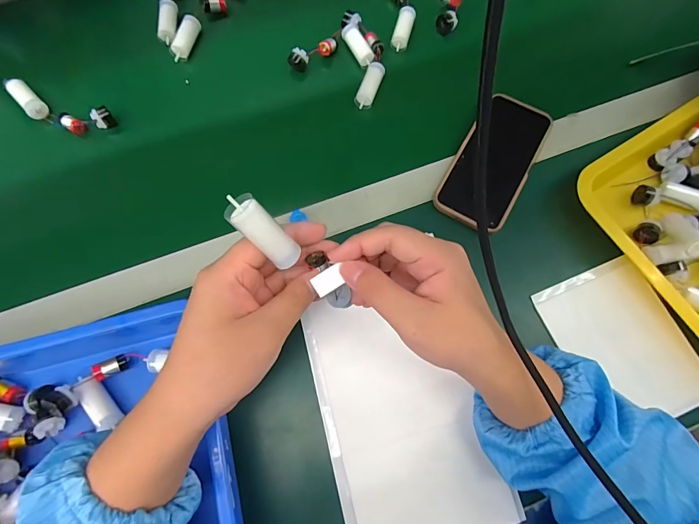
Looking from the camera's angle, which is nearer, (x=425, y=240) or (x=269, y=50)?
(x=425, y=240)

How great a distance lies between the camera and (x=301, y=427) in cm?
33.4

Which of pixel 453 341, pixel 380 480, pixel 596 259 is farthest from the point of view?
pixel 596 259

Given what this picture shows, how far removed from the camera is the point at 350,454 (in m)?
0.327

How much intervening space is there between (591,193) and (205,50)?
18.68 inches

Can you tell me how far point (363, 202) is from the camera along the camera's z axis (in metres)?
0.402

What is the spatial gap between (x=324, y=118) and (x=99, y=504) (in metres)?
0.425

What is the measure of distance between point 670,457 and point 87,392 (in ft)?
1.519

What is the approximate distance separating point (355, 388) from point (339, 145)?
29.9 centimetres

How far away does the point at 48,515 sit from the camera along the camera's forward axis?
0.626ft

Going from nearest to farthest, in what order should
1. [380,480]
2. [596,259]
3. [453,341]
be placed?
1. [453,341]
2. [380,480]
3. [596,259]

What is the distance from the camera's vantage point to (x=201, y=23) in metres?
0.472

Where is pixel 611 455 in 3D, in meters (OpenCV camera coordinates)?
(0.169, 0.125, 0.240)

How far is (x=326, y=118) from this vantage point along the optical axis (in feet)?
1.544

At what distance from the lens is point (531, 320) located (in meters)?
0.366

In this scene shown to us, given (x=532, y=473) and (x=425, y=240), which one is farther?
(x=532, y=473)

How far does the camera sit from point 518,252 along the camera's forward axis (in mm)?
384

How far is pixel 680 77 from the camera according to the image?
440mm

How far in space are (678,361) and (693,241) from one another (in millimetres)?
118

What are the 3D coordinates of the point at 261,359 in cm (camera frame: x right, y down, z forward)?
(-5.6, 6.2, 23.6)

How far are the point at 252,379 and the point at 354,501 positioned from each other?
0.165 meters

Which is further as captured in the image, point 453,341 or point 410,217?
point 410,217

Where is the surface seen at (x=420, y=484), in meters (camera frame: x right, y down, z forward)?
(0.063, 0.197, 0.328)
